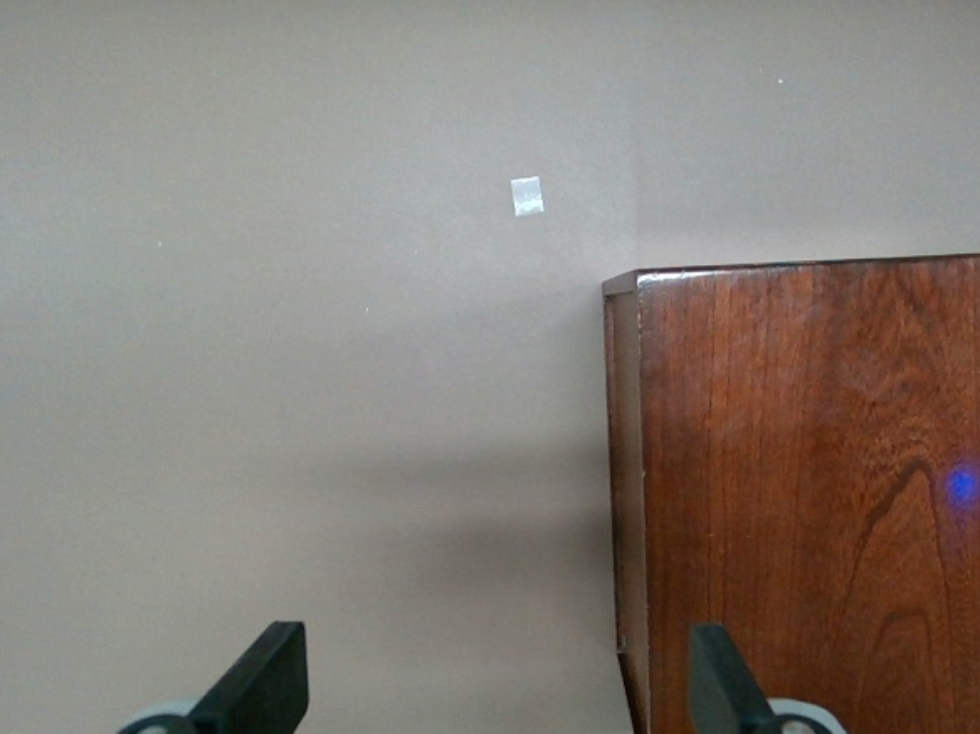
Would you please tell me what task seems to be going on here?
No clear task is visible.
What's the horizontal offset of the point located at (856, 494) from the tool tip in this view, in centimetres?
18.9 to the right
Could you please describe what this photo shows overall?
A plain greyish-beige wall fills much of the view, with a small pale, shiny square stuck to it. On the right is a reddish-brown wooden piece with a glossy finish and a blue spot of light on its surface. Two dark gripper fingers reach in from the bottom edge.
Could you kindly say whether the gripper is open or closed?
It is open.
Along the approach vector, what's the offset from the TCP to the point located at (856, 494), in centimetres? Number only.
20.5
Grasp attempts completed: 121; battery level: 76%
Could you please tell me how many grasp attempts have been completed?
121 grasp attempts
